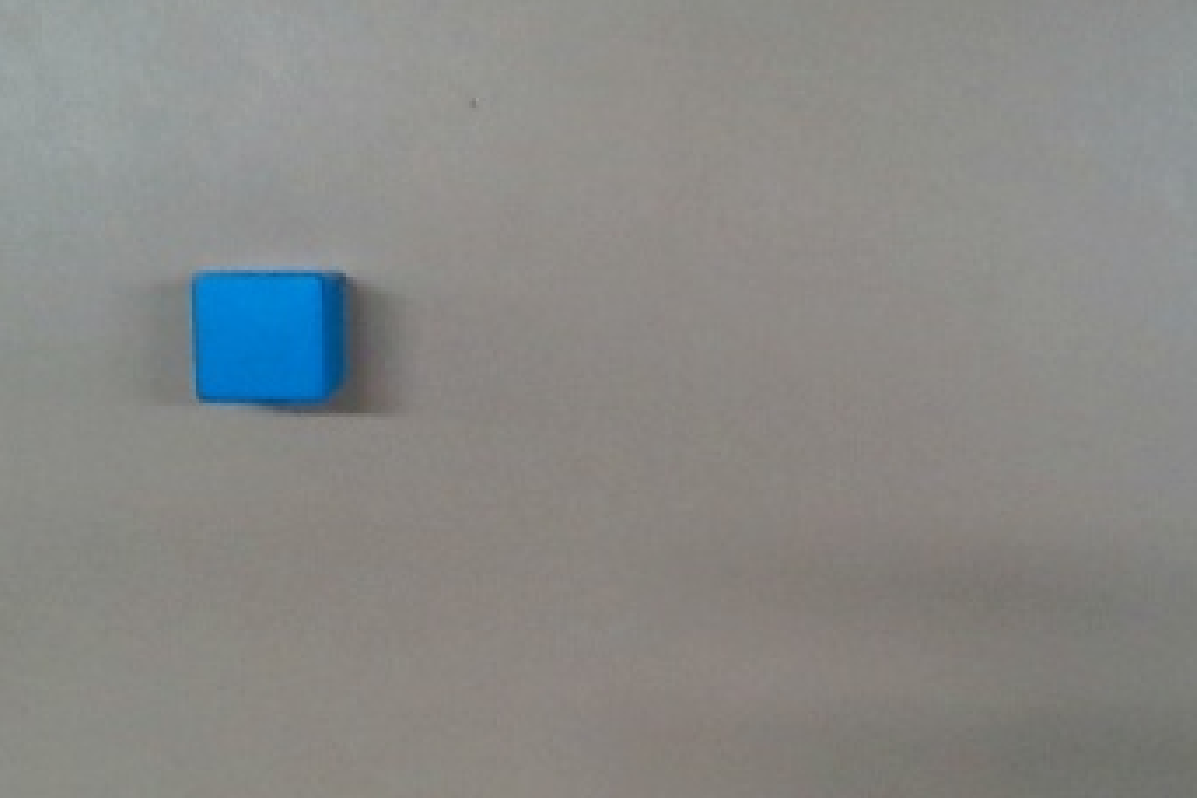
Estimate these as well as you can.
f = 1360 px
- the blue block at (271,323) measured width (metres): 0.06
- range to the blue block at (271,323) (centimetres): 52
